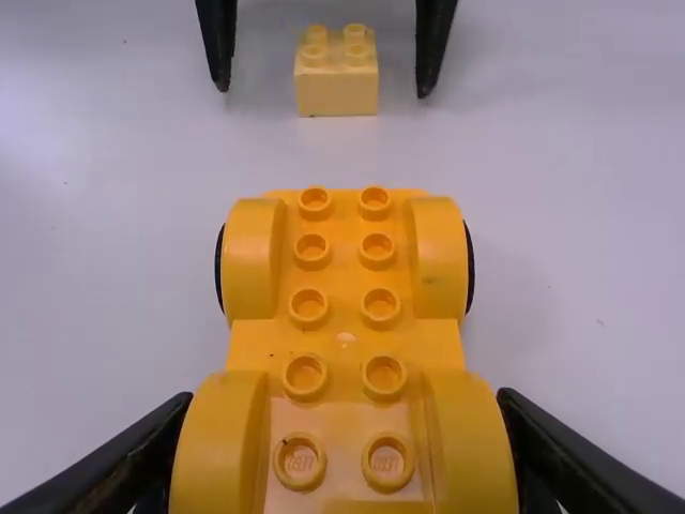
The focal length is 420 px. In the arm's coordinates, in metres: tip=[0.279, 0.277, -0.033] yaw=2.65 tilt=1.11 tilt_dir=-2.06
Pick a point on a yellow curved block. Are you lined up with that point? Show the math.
Yellow curved block: pixel (346, 407)
Going straight down, the gripper lands at: (346, 415)
Offset right in the image ≈ 0.000 m
Offset up in the image ≈ -0.004 m
Image right, in the arm's axes = (cos(yaw), sin(yaw)) = (cos(2.65), sin(2.65)) = (-0.882, 0.472)
Image up, in the arm's axes = (-sin(yaw), cos(yaw)) = (-0.472, -0.882)
Move = offset right × image right + offset up × image up = 0.000 × (-0.882, 0.472) + (-0.004) × (-0.472, -0.882) = (0.002, 0.004) m
Goal = tip + move = (0.279, 0.277) + (0.002, 0.004) = (0.281, 0.281) m
Distance to move = √(0.002² + 0.004²) = 0.004 m
Lined up (within 0.02 m)? 0.004 < 0.02, so yes
